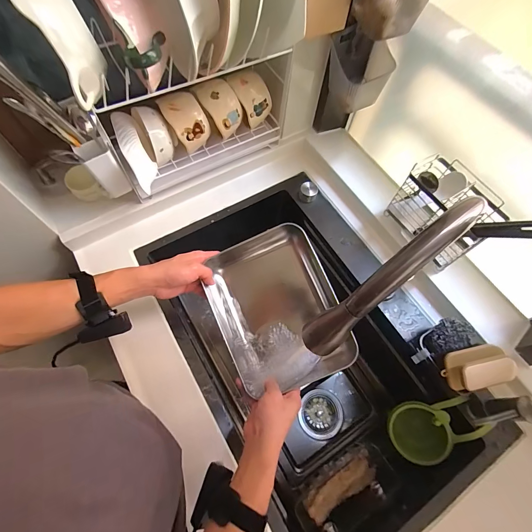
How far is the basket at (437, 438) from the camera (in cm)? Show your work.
Opposite edges: (387, 425), (495, 425)
Actual span across the view ≈ 20.5 cm
Span in pixels = 495 − 387 = 108 px
Focal length ≈ 300 px
Depth = focal length × actual span ÷ span in pixels = 300 × 20.5 ÷ 108 = 56.9 cm
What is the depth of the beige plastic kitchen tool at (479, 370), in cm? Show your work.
Opposite edges: (443, 377), (513, 359)
Actual span across the view ≈ 11.6 cm
Span in pixels = √((513 − 443)² + (377 − 359)²) = 72 px
Depth = focal length × actual span ÷ span in pixels = 300 × 11.6 ÷ 72 = 48.3 cm
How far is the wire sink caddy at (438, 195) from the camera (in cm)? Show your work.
Opposite edges: (412, 167), (477, 244)
Actual span across the view ≈ 19.1 cm
Span in pixels = √((477 − 412)² + (244 − 167)²) = 101 px
Depth = focal length × actual span ÷ span in pixels = 300 × 19.1 ÷ 101 = 56.7 cm
